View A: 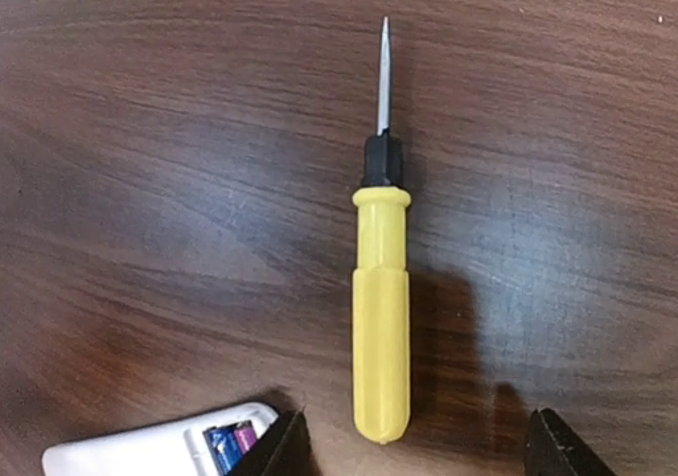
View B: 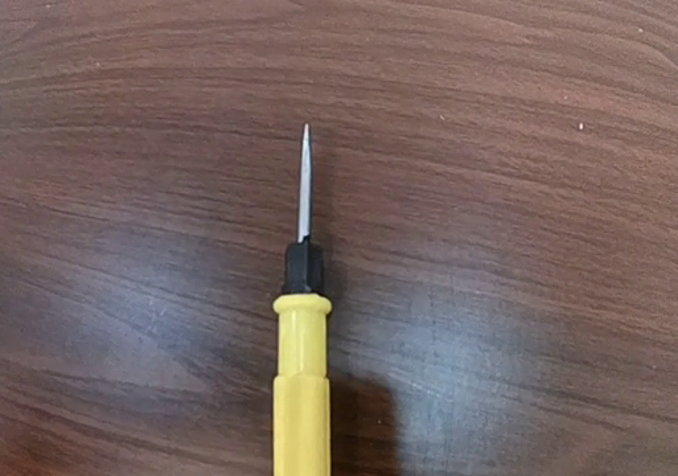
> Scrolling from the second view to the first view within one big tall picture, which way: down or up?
down
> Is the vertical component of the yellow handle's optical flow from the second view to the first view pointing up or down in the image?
up
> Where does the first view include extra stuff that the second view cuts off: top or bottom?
bottom
